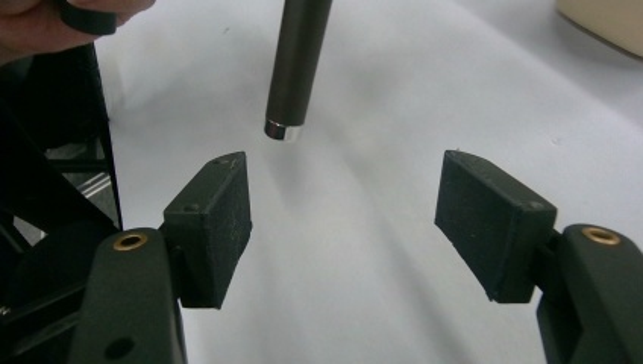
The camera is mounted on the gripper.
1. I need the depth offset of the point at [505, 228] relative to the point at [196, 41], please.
About -9.3 inches
